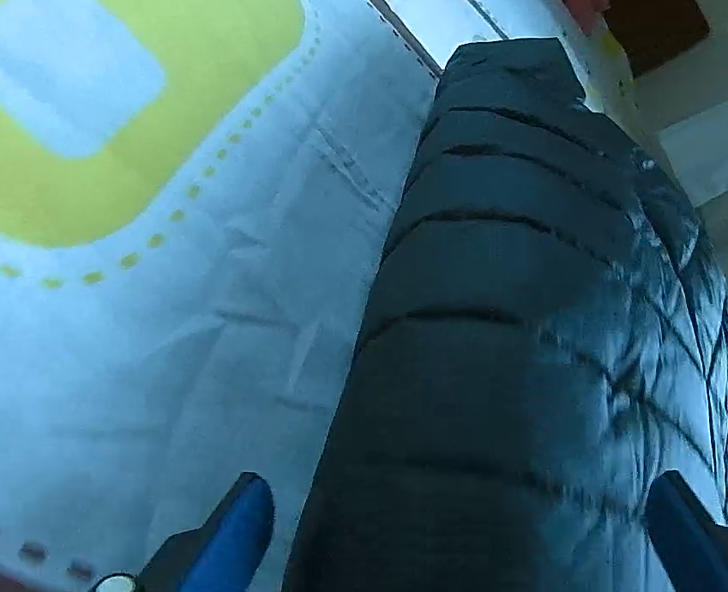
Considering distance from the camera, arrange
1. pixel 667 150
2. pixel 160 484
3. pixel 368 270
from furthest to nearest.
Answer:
pixel 667 150 → pixel 368 270 → pixel 160 484

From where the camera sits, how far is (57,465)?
0.356 ft

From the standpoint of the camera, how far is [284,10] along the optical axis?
0.785 ft

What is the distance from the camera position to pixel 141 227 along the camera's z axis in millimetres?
151

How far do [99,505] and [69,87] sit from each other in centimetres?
12.4

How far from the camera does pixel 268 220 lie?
0.630 feet

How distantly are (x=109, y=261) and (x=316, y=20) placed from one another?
18.7cm

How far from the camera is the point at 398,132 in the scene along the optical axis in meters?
0.280

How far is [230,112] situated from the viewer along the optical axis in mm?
194

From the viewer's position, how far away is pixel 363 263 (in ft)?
0.737

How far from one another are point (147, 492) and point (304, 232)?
0.115m

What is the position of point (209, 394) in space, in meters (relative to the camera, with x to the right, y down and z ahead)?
(-0.047, 0.028, 0.151)

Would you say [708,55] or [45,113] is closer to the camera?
[45,113]

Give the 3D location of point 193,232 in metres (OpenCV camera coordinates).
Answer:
(-0.056, -0.021, 0.165)

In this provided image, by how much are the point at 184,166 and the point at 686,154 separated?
36.41 inches

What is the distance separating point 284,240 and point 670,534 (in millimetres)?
158

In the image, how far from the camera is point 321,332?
19.3 cm

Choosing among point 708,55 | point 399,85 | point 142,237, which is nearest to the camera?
point 142,237

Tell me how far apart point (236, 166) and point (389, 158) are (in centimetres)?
10.2

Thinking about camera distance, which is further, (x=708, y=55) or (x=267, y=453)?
(x=708, y=55)

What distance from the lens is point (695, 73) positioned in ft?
4.579

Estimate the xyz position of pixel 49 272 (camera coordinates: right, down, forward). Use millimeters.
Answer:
(-86, -8, 124)

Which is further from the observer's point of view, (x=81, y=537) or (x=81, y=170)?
(x=81, y=170)
